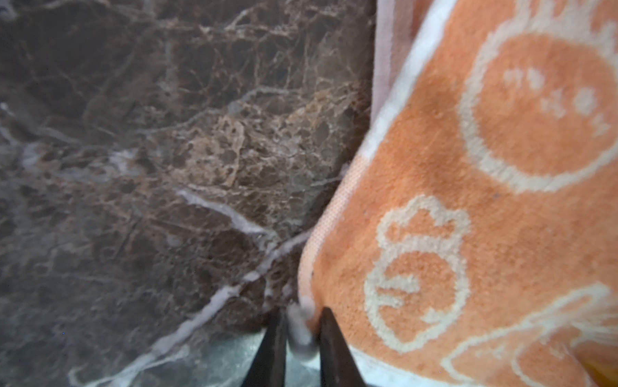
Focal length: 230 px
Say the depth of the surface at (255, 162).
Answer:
8.6 cm.
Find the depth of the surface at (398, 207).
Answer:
9.3 cm.
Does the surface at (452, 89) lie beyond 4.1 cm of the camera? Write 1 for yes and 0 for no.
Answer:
1
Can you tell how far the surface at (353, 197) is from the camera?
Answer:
8.8 cm.
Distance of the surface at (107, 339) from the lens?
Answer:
8.4 cm.
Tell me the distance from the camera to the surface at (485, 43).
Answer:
8.0 cm.
